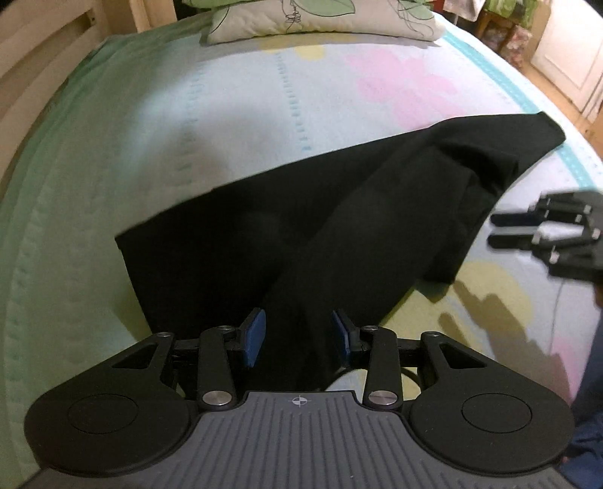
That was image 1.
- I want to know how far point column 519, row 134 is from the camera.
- 372 millimeters.
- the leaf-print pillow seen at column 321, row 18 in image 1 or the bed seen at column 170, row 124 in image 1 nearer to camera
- The bed.
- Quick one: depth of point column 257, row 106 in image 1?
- 391 millimeters.
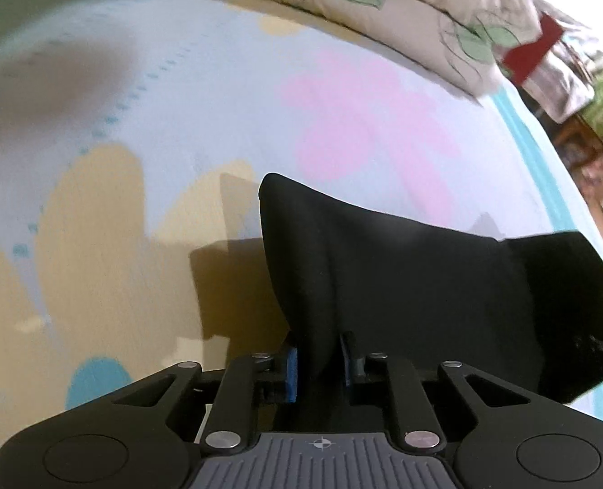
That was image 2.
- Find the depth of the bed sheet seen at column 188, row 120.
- 237 millimeters.
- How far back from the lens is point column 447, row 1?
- 431 millimeters.
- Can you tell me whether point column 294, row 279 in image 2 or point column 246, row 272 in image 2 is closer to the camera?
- Point column 294, row 279 in image 2.
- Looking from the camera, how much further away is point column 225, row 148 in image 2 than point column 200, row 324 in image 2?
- 74 millimeters.
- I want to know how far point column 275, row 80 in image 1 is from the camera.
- 428 millimeters.
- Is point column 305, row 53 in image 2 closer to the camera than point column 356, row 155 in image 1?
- No.
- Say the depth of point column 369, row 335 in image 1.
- 100 millimeters.
